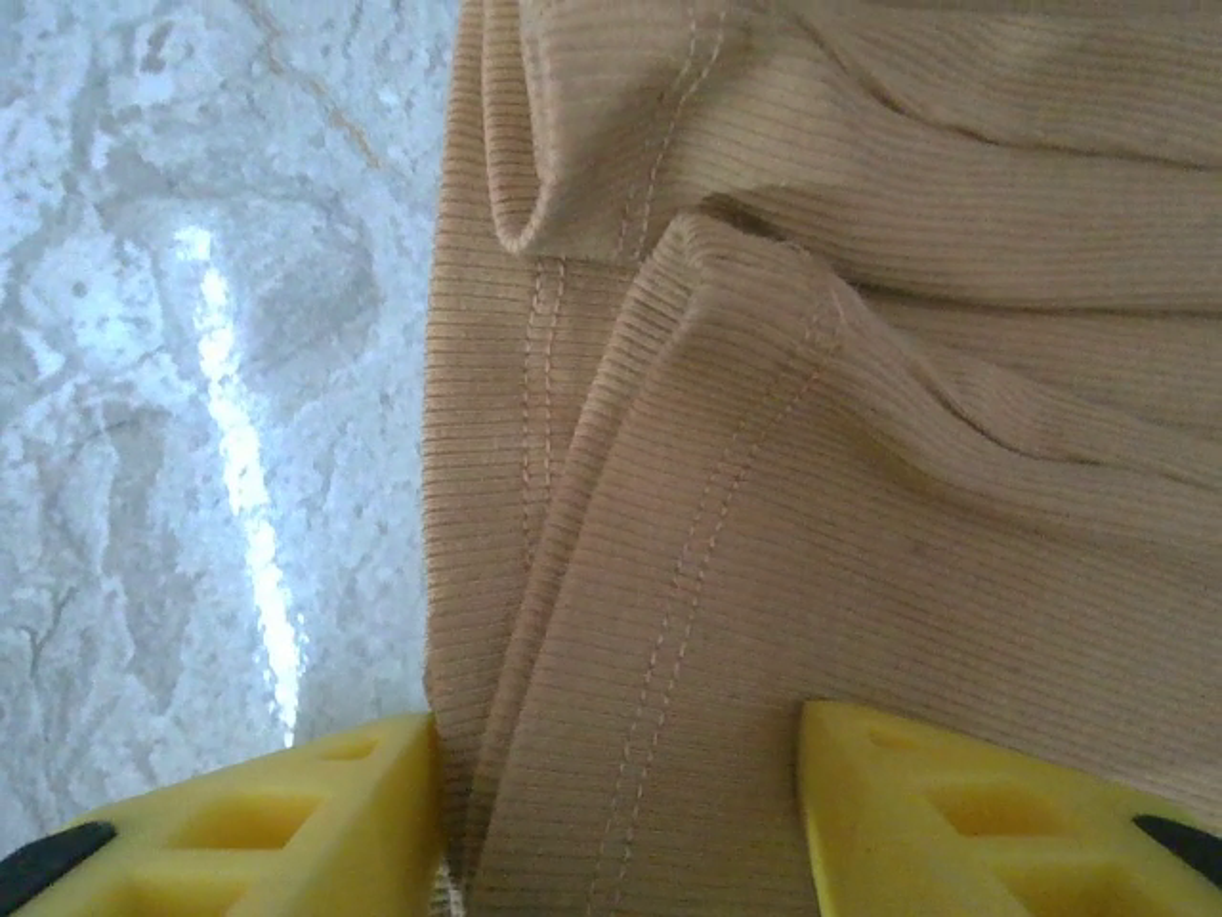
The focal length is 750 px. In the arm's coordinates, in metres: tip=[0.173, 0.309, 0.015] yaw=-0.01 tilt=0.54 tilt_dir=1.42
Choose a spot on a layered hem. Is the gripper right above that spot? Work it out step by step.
Layered hem: pixel (659, 554)
Spot straight below the gripper: (622, 741)
Gap right in the picture ≈ 0.004 m
Gap up in the picture ≈ 0.024 m
Picture right, in the arm's axes = (cos(yaw), sin(yaw)) = (cos(-0.01), sin(-0.01)) = (1.000, -0.010)
Picture up, in the arm's axes = (-sin(yaw), cos(yaw)) = (0.010, 1.000)
Move = gap right * picture right + gap up * picture up = 0.004 * (1.000, -0.010) + 0.024 * (0.010, 1.000) = (0.004, 0.024) m
New position = tip + move = (0.173, 0.309) + (0.004, 0.024) = (0.177, 0.333) m
Distance to move = sqrt(0.004^2 + 0.024^2) = 0.024 m
Lined up (within 0.02 m)? 0.024 >= 0.02, so no
